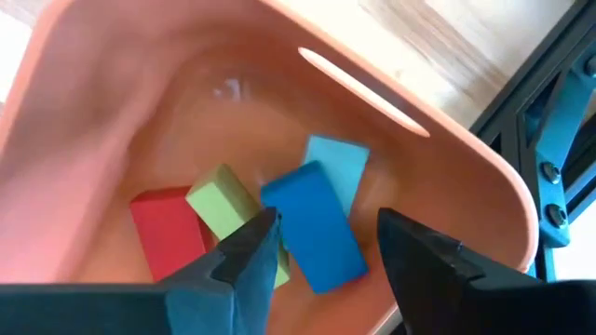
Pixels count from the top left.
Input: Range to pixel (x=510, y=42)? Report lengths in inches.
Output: 5.8 in.
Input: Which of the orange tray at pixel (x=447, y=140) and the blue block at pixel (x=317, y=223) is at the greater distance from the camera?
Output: The blue block.
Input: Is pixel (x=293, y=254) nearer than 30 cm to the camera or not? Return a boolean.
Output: True
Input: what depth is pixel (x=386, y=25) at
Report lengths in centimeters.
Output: 14.0 cm.
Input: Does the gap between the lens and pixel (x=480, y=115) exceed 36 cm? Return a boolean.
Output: False
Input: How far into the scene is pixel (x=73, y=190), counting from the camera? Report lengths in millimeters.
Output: 104 mm.
